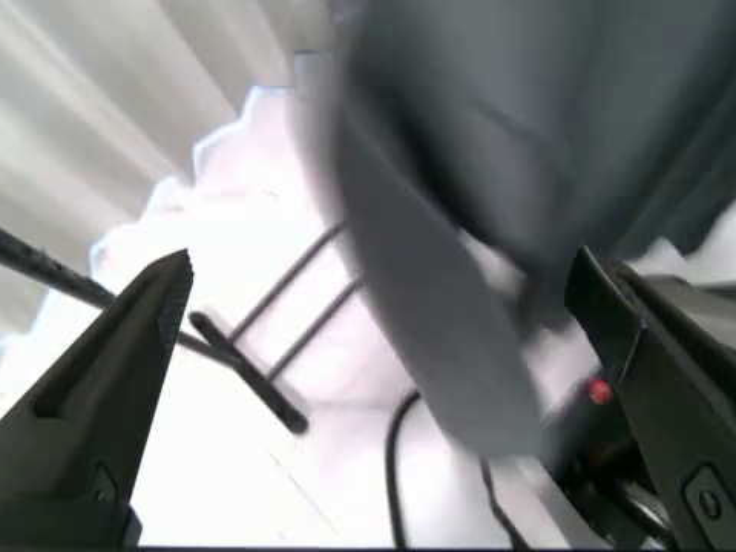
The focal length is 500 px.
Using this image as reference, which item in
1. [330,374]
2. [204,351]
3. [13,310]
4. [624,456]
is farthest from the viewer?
[13,310]

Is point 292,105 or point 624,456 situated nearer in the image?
point 624,456

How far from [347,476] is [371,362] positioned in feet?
0.792

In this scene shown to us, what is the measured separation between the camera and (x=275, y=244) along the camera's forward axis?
1.276 meters

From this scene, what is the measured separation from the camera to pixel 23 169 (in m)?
1.114

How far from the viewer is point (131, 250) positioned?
1.369 m

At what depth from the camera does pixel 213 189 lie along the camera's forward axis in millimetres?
1391

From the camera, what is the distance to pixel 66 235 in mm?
1296

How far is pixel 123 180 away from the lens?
1323mm

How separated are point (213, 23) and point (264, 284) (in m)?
0.678

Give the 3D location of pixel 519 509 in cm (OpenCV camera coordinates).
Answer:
(22.0, 34.2, 73.9)

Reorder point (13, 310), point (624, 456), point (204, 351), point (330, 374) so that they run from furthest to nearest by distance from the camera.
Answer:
point (13, 310) → point (330, 374) → point (204, 351) → point (624, 456)

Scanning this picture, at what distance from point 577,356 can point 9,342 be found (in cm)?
142.1

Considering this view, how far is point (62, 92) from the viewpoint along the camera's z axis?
3.540ft

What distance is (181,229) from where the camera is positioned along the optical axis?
136.0 cm

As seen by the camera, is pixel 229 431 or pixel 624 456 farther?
pixel 229 431

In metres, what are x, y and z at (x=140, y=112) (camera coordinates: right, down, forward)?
(-0.575, -0.412, 1.224)

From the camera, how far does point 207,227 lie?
134.3 cm

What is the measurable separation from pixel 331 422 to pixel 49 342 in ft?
2.717

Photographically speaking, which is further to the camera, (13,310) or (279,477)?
(13,310)

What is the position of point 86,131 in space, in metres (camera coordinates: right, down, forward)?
(-0.690, -0.356, 1.180)

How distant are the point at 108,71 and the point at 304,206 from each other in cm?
55.5

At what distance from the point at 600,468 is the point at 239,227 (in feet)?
3.222
